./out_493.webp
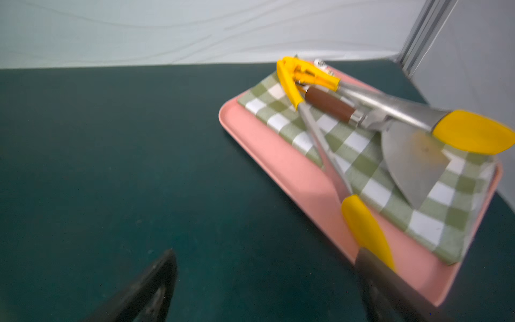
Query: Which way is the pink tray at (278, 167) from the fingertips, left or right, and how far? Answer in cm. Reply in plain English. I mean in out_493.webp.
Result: I'd say 2cm to the right.
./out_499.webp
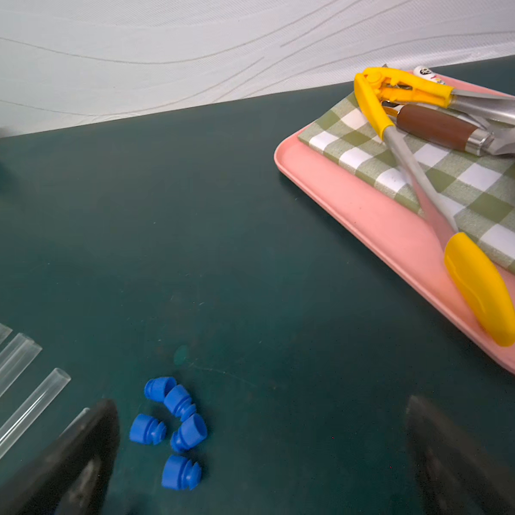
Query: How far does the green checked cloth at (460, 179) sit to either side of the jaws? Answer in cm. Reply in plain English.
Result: For the green checked cloth at (460, 179): 18cm to the right.
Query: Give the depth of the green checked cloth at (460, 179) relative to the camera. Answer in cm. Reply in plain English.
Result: Around 26cm.
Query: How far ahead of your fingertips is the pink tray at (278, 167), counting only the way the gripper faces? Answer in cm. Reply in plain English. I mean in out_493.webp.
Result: Around 13cm to go.
